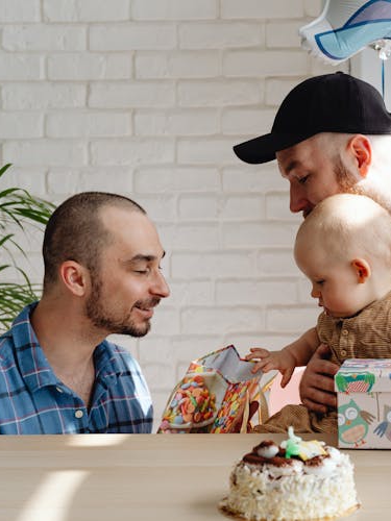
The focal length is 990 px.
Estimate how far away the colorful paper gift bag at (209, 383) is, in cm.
201.8
